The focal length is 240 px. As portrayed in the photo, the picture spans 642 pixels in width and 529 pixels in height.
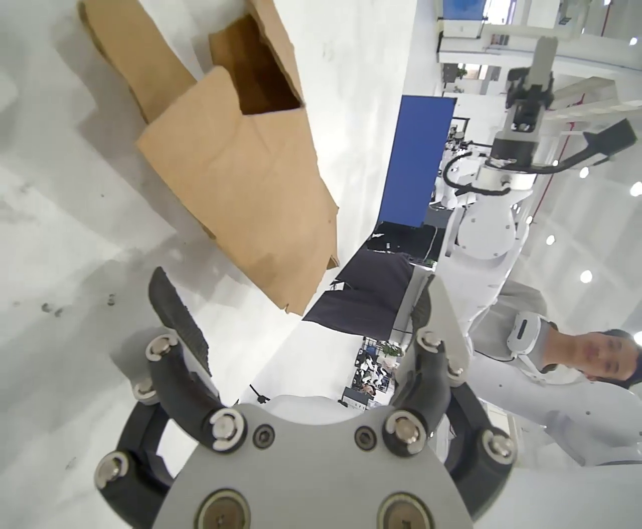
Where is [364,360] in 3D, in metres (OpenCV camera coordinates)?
(1.104, 1.909, 5.018)

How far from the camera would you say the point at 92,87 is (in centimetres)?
7.2

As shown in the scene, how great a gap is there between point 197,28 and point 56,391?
0.16 metres

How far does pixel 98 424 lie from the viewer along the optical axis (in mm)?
103

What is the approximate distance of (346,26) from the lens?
21.6cm

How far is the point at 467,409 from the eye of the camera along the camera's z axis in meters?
0.07

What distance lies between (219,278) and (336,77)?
0.22 meters

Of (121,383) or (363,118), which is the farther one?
(363,118)

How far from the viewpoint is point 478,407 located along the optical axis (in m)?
0.07

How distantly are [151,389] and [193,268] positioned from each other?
7.4 centimetres

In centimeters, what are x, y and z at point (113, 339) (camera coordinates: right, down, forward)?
(-8.8, 3.1, 10.2)

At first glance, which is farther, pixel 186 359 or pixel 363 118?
pixel 363 118

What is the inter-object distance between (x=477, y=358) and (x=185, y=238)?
580 mm

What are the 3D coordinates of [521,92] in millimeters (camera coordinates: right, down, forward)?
(251, -212, 263)

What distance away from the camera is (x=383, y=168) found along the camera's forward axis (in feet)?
1.77

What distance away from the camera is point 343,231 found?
1.290 feet

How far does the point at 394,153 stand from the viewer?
4.011 feet

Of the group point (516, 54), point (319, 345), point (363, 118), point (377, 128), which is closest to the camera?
point (363, 118)

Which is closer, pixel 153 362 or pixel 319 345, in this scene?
pixel 153 362

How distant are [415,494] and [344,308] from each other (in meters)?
0.95

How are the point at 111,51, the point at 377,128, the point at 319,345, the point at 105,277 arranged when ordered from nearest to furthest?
1. the point at 111,51
2. the point at 105,277
3. the point at 377,128
4. the point at 319,345

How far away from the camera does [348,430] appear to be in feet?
0.19

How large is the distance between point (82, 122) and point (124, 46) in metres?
0.03
